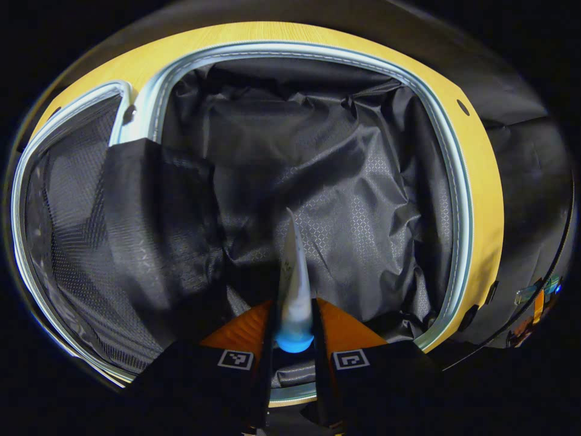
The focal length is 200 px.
camera depth of the surface at (280, 304) (centimetres) = 11.7
estimated depth of the surface at (414, 148) (centimetres) = 14.6
larger camera distance the surface at (262, 308) or the surface at (402, 325) = surface at (402, 325)
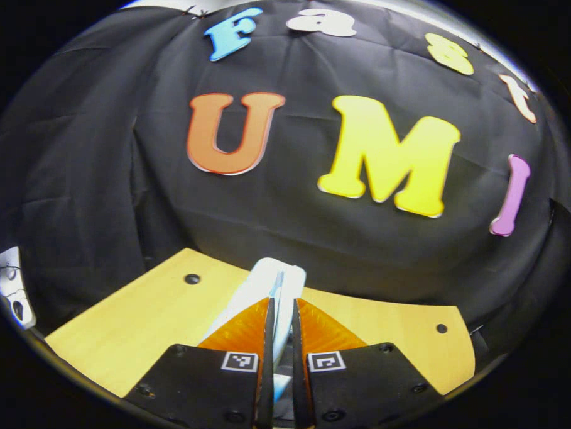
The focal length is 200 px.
camera depth of the surface at (410, 267) (centimetres) = 46.0
estimated depth of the surface at (417, 153) (centimetres) = 37.9
larger camera distance the surface at (390, 241) or the surface at (253, 197) = surface at (253, 197)
